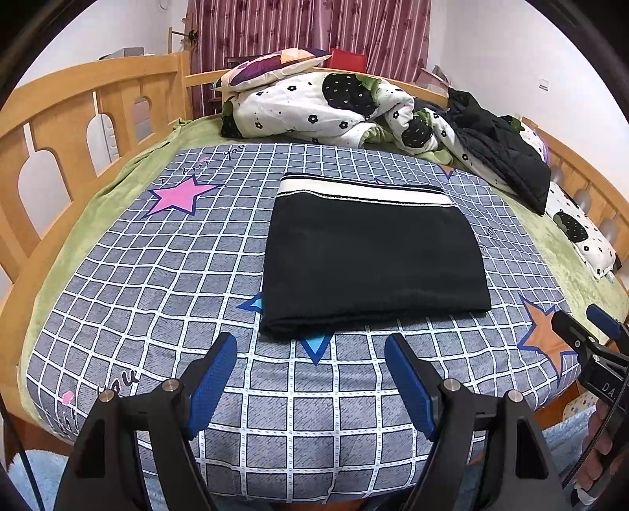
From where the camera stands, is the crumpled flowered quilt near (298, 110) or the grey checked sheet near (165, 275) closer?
The grey checked sheet is closer to the camera.
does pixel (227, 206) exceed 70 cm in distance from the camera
No
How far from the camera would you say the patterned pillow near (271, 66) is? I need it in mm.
The patterned pillow near (271, 66) sits about 537 mm away.
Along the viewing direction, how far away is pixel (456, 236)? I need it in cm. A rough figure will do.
That's 33 cm.
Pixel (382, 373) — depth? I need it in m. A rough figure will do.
Roughly 0.22 m from the viewpoint.
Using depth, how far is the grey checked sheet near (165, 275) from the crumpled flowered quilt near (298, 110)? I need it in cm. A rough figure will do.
It's about 55 cm.
